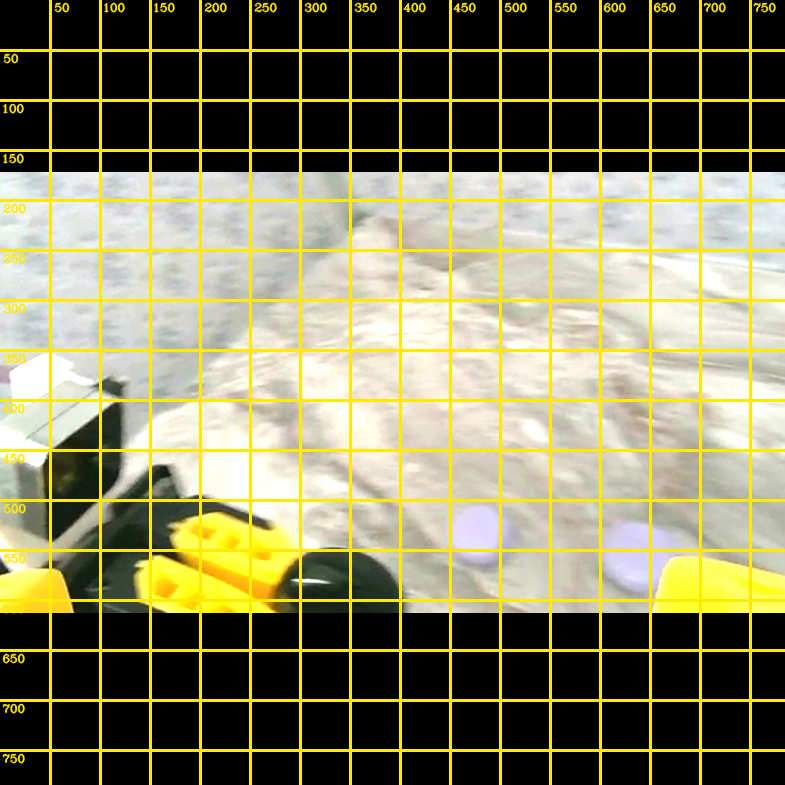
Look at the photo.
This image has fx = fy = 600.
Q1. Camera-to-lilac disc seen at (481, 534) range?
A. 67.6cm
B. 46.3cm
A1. B. 46.3cm

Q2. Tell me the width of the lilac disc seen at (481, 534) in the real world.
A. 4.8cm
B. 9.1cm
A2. A. 4.8cm

